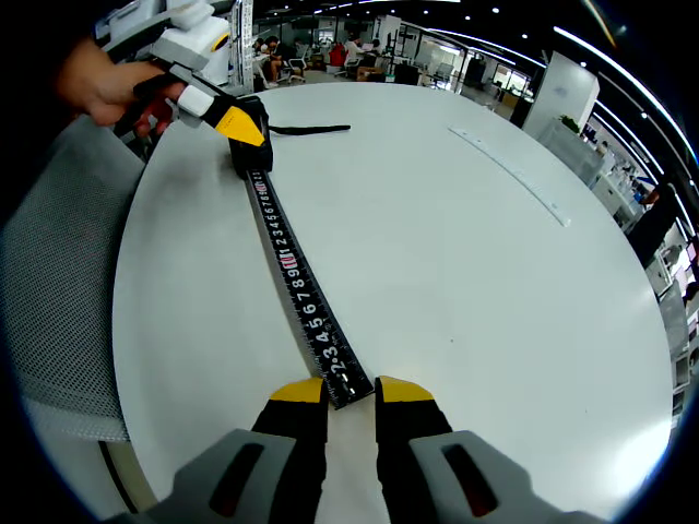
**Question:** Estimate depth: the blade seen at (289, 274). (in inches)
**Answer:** 5.9

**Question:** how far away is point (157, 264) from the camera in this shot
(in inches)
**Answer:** 6.0

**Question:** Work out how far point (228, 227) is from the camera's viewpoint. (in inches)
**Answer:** 7.2

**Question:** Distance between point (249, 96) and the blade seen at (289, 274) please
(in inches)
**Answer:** 8.4

